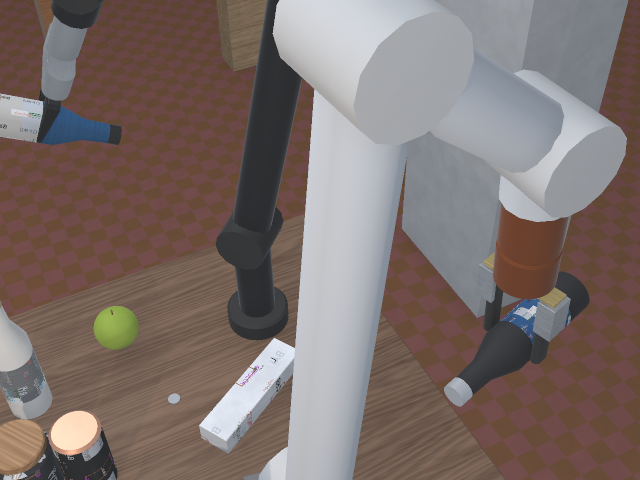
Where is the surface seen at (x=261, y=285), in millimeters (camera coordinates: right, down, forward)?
(-88, 69, 1254)

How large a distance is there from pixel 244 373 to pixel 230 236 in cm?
21.0

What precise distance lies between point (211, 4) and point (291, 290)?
2582mm

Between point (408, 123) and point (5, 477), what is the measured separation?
0.75 meters

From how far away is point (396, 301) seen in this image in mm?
2405

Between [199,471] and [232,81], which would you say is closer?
[199,471]

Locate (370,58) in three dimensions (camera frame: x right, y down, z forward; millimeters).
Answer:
(33, -118, 542)

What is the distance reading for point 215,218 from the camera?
2.67 m

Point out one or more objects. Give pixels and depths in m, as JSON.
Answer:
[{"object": "bottle", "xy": [64, 129], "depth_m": 1.194}]

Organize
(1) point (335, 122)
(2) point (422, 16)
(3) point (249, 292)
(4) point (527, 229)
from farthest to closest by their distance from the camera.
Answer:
(3) point (249, 292) → (4) point (527, 229) → (1) point (335, 122) → (2) point (422, 16)

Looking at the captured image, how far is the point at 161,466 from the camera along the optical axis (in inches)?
45.49

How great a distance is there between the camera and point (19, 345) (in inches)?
44.28

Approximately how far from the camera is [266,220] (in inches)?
45.67

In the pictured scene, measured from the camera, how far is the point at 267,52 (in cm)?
95.3

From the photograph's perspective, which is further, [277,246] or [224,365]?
[277,246]

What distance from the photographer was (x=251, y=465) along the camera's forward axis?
3.787ft

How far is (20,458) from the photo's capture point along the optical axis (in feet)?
3.44

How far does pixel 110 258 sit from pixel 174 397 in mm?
1392
